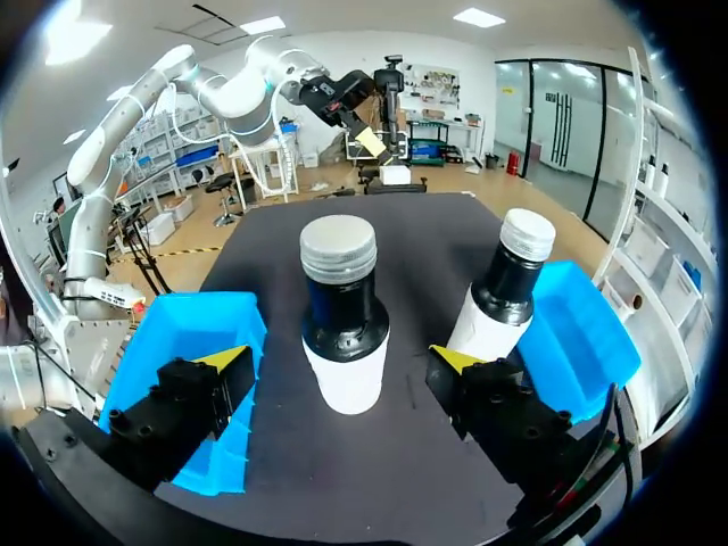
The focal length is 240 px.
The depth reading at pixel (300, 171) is 3.57 m.
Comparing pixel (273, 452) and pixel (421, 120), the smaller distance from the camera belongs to pixel (273, 452).
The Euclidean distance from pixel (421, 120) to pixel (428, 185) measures 1.63 m.
